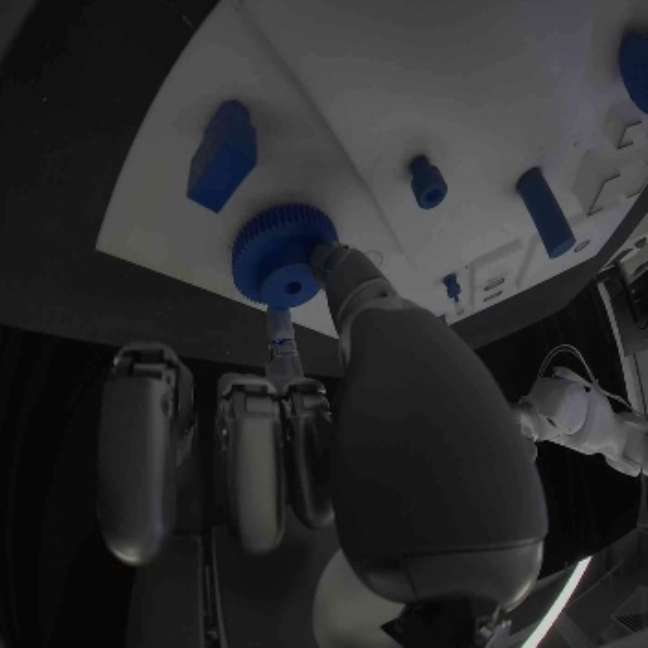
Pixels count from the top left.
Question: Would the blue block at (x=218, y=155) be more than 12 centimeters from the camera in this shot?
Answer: No

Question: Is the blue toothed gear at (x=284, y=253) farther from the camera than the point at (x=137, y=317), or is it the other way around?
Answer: The point at (x=137, y=317)

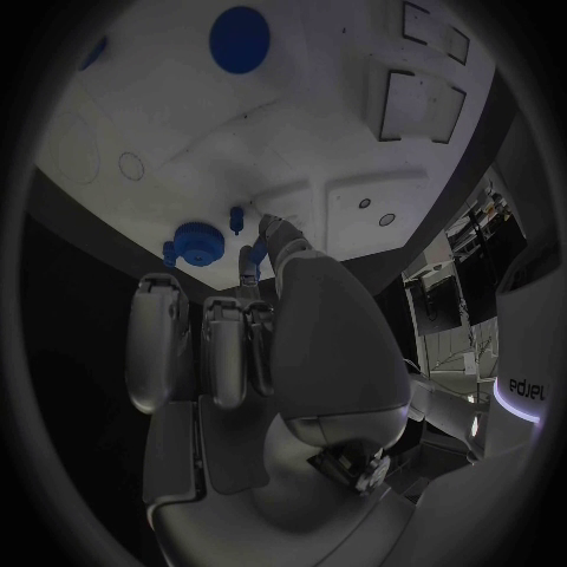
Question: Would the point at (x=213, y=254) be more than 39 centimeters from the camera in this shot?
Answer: No

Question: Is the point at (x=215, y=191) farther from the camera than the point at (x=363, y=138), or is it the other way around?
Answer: The point at (x=215, y=191)

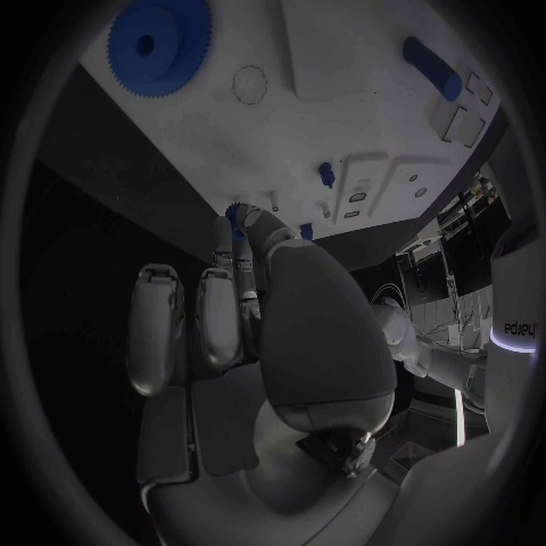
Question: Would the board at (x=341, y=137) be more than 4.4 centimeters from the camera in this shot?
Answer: Yes

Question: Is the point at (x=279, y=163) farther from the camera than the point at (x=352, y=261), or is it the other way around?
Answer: The point at (x=352, y=261)

